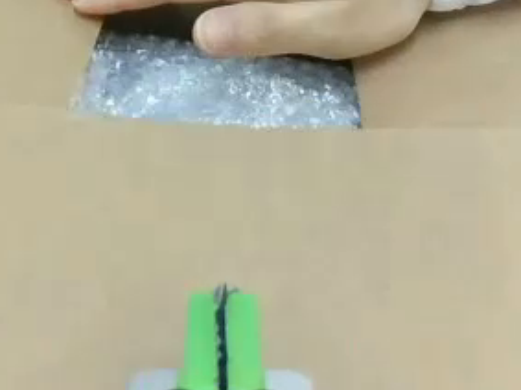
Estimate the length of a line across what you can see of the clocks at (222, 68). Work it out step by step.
Real size ≈ 10.6 cm
Opposite edges: (90, 59), (354, 77)
Size in pixels = √((354 - 90)² + (77 - 59)²) = 265 px
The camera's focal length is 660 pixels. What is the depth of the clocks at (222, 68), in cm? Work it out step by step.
Depth = focal length × real size / size in pixels = 660 × 10.6 / 265 = 26.4 cm
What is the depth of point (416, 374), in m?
0.147
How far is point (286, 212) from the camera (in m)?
0.184
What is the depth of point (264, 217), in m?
0.183
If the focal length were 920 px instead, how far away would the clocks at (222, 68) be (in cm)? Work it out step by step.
Depth = focal length × real size / size in pixels = 920 × 10.6 / 265 = 36.8 cm
